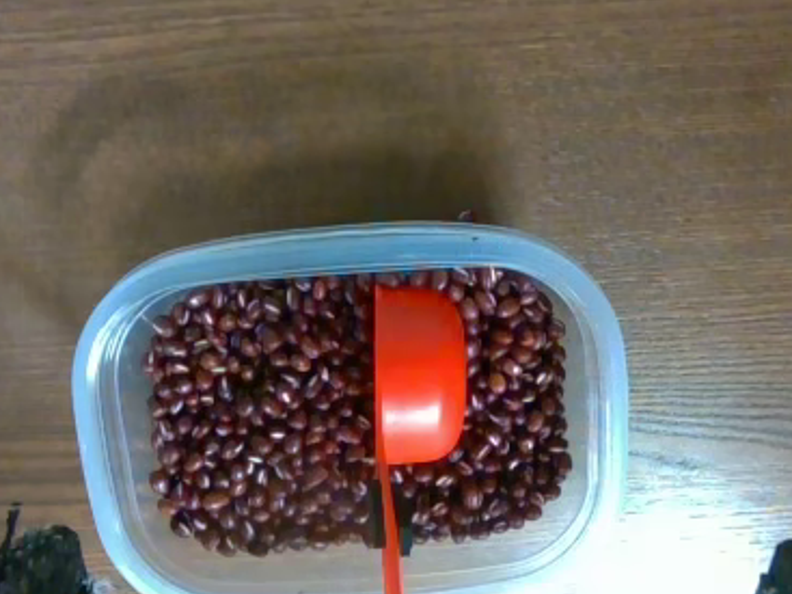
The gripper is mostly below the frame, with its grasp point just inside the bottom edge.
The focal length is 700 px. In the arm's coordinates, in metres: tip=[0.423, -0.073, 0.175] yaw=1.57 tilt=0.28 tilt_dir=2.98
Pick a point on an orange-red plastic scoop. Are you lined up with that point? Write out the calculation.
Orange-red plastic scoop: at (421, 340)
Where the gripper would land: (416, 373)
Offset right in the picture ≈ 0.002 m
Offset up in the picture ≈ 0.009 m
Picture right, in the arm's axes = (cos(yaw), sin(yaw)) = (cos(1.57), sin(1.57)) = (0.001, 1.000)
Picture up, in the arm's axes = (-sin(yaw), cos(yaw)) = (-1.000, 0.001)
Move = offset right · picture right + offset up · picture up = 0.002 · (0.001, 1.000) + 0.009 · (-1.000, 0.001) = (-0.009, 0.002) m
New position = tip + move = (0.423, -0.073) + (-0.009, 0.002) = (0.414, -0.071) m
Distance to move = √((-0.009)² + 0.002²) = 0.009 m
Lined up (within 0.02 m)? 0.009 < 0.02, so yes
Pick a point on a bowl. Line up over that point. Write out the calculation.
Bowl: at (311, 586)
Where the gripper would land: (416, 373)
Offset right in the picture ≈ -0.033 m
Offset up in the picture ≈ -0.073 m
Picture right, in the arm's axes = (cos(yaw), sin(yaw)) = (cos(1.57), sin(1.57)) = (0.001, 1.000)
Picture up, in the arm's axes = (-sin(yaw), cos(yaw)) = (-1.000, 0.001)
Move = offset right · picture right + offset up · picture up = -0.033 · (0.001, 1.000) + (-0.073) · (-1.000, 0.001) = (0.073, -0.033) m
New position = tip + move = (0.423, -0.073) + (0.073, -0.033) = (0.496, -0.106) m
Distance to move = √(0.073² + (-0.033)²) = 0.080 m
Already lined up (within 0.02 m)? 0.080 ≥ 0.02, so no
